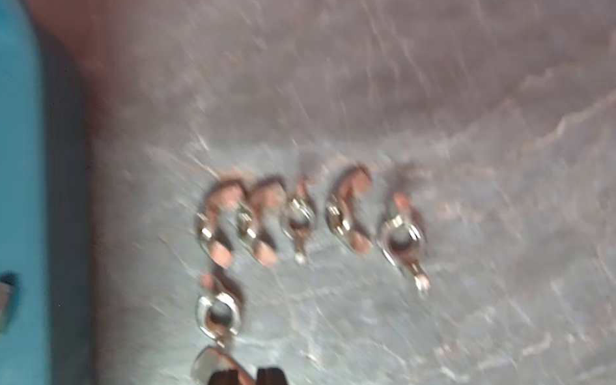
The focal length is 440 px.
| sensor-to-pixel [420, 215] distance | 20.4 cm. |
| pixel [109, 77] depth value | 19.2 cm. |
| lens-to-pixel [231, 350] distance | 20.0 cm. |
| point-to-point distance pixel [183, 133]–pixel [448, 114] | 11.9 cm. |
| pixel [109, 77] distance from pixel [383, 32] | 12.9 cm. |
